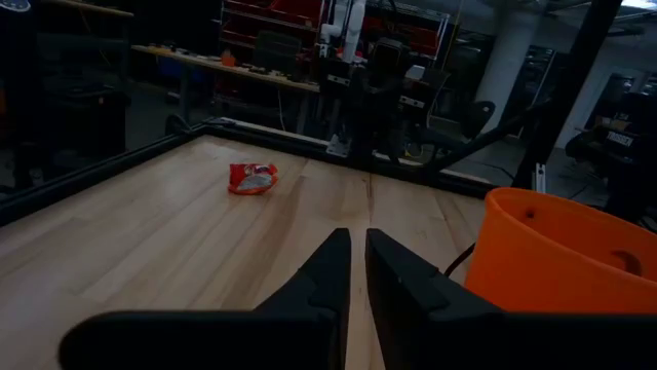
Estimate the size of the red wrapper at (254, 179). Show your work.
True size ≈ 7.4 cm
Opposite edges: (230, 179), (277, 179)
Size in the image = 277 - 230 = 47 px
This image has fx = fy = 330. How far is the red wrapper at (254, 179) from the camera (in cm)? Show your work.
Distance = focal length * true size / size in the image = 330 * 7.4 / 47 = 52.0 cm
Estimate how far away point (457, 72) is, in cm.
460.5
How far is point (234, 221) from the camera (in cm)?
44.9
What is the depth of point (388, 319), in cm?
8.1
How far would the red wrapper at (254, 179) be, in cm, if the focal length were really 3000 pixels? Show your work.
Distance = focal length * true size / size in the image = 3000 * 7.4 / 47 = 472.3 cm
